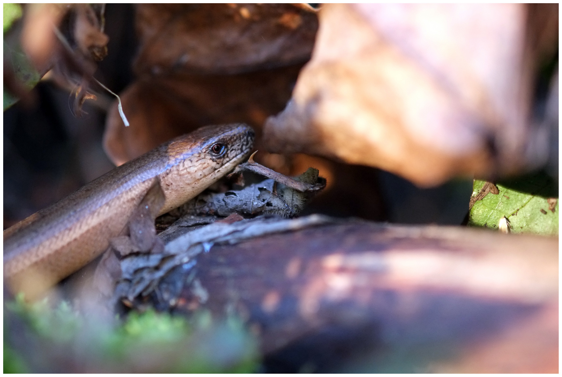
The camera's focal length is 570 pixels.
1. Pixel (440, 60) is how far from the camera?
about 7.3cm
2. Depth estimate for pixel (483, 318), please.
about 6.3cm
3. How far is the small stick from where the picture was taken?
about 9.8cm
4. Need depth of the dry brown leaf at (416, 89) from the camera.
about 7.5cm
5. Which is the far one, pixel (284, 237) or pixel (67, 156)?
pixel (67, 156)
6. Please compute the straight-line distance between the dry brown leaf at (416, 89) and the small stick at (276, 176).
about 3.2cm
